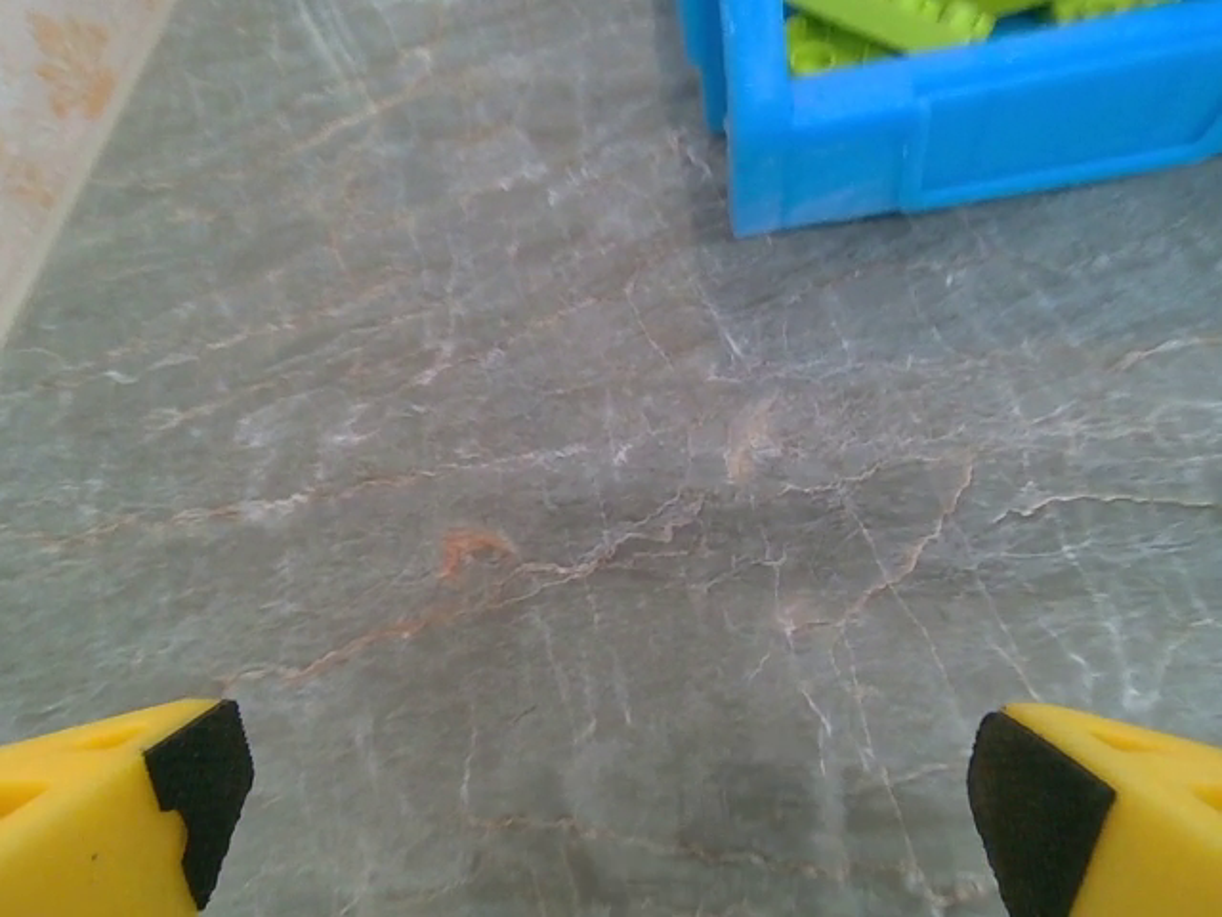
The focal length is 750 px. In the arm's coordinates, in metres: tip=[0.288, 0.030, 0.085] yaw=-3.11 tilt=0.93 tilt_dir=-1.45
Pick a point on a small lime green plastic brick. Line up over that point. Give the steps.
Small lime green plastic brick: at (821, 46)
Going straight down, the gripper lands at: (659, 781)
Offset right in the image ≈ 0.057 m
Offset up in the image ≈ 0.197 m
Image right, in the arm's axes = (cos(yaw), sin(yaw)) = (cos(-3.11), sin(-3.11)) = (-1.000, -0.032)
Image up, in the arm's axes = (-sin(yaw), cos(yaw)) = (0.032, -1.000)
Move = offset right · image right + offset up · image up = 0.057 · (-1.000, -0.032) + 0.197 · (0.032, -1.000) = (-0.051, -0.199) m
Target = tip + move = (0.288, 0.030) + (-0.051, -0.199) = (0.237, -0.169) m
Distance to move = √((-0.051)² + (-0.199)²) = 0.205 m
Lined up already (within 0.02 m)? 0.205 ≥ 0.02, so no
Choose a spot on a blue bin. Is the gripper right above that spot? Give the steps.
Blue bin: at (1033, 109)
Going straight down, the gripper lands at: (659, 781)
Offset right in the image ≈ 0.089 m
Offset up in the image ≈ 0.128 m
Image right, in the arm's axes = (cos(yaw), sin(yaw)) = (cos(-3.11), sin(-3.11)) = (-1.000, -0.032)
Image up, in the arm's axes = (-sin(yaw), cos(yaw)) = (0.032, -1.000)
Move = offset right · image right + offset up · image up = 0.089 · (-1.000, -0.032) + 0.128 · (0.032, -1.000) = (-0.085, -0.131) m
Target = tip + move = (0.288, 0.030) + (-0.085, -0.131) = (0.203, -0.101) m
Distance to move = √((-0.085)² + (-0.131)²) = 0.156 m
Lined up (within 0.02 m)? 0.156 ≥ 0.02, so no
